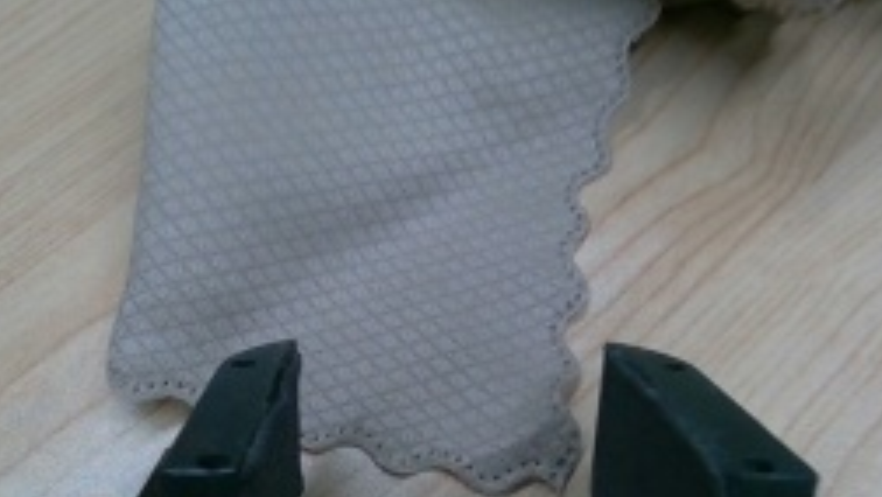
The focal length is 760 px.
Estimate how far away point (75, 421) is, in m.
0.120
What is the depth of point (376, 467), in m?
0.113
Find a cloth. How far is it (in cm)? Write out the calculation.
Pixel: (386, 239)
Edge pixels: (147, 136), (582, 224)
Apparent size = sqrt((582 - 147)^2 + (224 - 136)^2) = 444 px
Physical size ≈ 6.6 cm
Depth = focal length * physical size / apparent size = 760 * 6.6 / 444 = 11.3 cm
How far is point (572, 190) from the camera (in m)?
0.119
